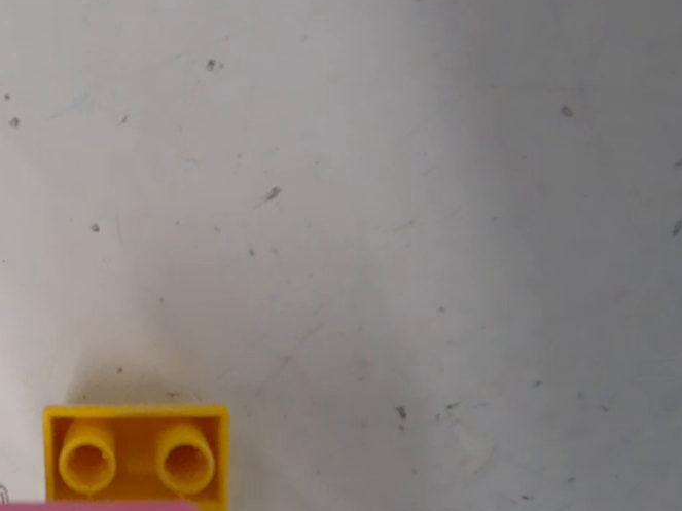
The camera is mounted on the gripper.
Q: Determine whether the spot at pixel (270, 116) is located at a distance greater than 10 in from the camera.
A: no
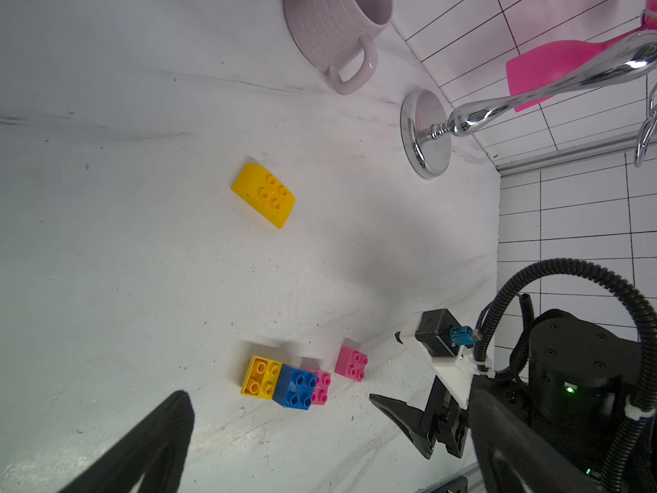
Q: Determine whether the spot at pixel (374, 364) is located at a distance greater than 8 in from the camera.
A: yes
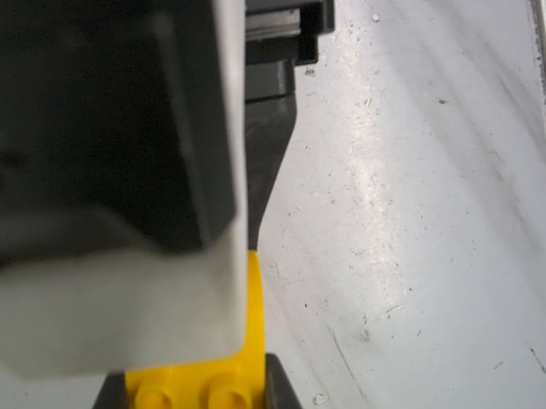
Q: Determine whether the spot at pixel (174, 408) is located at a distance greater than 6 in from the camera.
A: no
